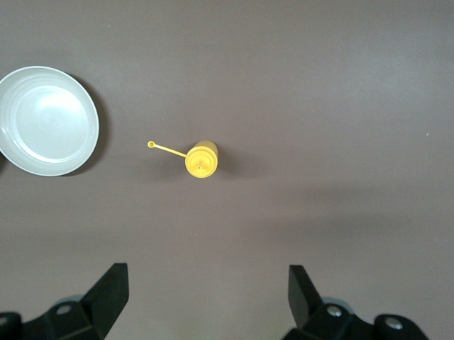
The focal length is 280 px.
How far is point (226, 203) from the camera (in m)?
0.558
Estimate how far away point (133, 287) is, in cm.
58.5
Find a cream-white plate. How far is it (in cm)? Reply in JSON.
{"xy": [50, 122], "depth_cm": 51.5}
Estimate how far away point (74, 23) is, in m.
0.493
